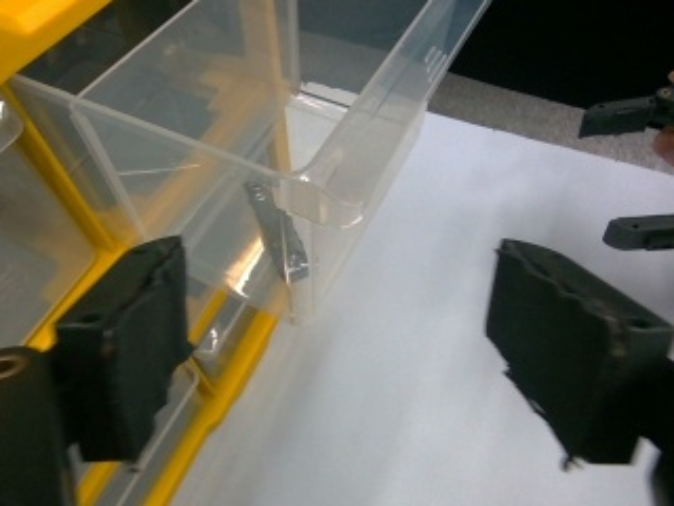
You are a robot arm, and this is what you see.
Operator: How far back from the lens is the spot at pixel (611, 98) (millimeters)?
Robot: Approximately 1288 mm
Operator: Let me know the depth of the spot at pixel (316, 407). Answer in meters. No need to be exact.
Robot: Approximately 0.36 m
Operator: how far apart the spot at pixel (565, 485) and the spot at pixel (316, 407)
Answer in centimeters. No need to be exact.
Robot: Approximately 18 cm
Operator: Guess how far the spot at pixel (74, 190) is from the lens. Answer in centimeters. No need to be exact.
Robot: Approximately 15 cm
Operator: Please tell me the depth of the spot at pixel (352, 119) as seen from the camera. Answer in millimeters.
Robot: Approximately 102 mm
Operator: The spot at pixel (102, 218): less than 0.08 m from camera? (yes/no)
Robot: No
